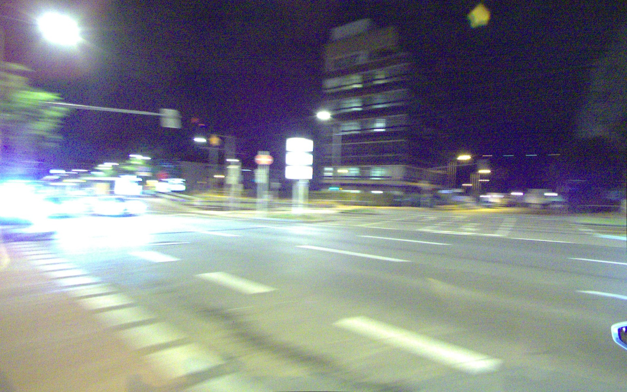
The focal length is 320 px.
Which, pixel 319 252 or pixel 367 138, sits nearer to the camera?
pixel 319 252

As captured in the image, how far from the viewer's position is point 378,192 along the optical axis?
157ft

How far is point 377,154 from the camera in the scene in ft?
175

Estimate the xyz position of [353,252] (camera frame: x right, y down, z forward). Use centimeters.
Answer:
(90, 123, 764)

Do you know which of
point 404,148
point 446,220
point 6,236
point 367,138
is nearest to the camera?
point 6,236

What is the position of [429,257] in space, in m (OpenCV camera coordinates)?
(2.53, 1.26, 7.17)

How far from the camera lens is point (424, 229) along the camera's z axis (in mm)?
12835

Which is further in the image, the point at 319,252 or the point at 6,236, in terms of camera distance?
the point at 6,236

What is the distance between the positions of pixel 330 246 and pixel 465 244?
154 inches

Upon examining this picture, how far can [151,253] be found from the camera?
7.13 metres

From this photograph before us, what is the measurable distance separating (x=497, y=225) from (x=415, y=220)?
384cm

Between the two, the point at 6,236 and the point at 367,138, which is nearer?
the point at 6,236

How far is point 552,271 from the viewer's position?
6051mm

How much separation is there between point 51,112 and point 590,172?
2051 inches

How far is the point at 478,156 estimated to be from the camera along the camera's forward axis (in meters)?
38.4

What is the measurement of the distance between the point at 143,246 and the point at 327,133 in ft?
174

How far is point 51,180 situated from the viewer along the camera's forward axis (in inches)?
2999

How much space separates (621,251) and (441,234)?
184 inches

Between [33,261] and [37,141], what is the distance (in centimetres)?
2397

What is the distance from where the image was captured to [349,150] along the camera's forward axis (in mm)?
55526

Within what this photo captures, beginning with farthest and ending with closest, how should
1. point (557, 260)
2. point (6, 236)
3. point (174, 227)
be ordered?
point (174, 227)
point (6, 236)
point (557, 260)

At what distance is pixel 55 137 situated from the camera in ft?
79.6

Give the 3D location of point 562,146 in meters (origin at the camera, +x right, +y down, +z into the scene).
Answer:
(30.24, -6.10, 39.40)
